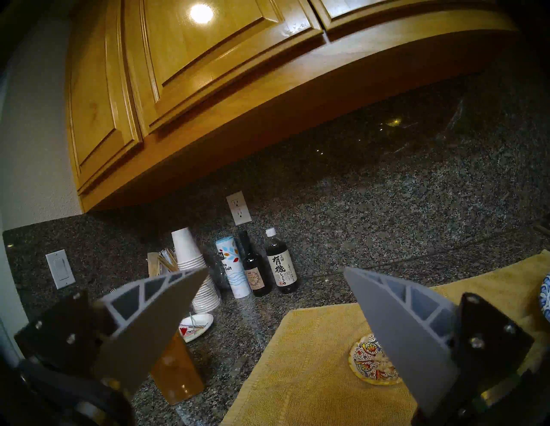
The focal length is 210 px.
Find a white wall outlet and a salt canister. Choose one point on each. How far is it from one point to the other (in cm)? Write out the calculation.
White wall outlet: pixel (235, 200), depth ≈ 73.3 cm
Salt canister: pixel (226, 246), depth ≈ 70.0 cm
Offset in the image plane ≈ 16.0 cm
Depth offset = 73.3 - 70.0 = 3.3 cm
Total distance = √(offset in the image plane² + depth offset²) = √(16.0² + 3.3²) = 16.3 cm
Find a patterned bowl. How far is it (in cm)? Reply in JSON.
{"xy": [371, 366], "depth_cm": 27.0}
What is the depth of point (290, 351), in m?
0.370
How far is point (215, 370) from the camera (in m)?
0.378
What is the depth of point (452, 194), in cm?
50.4
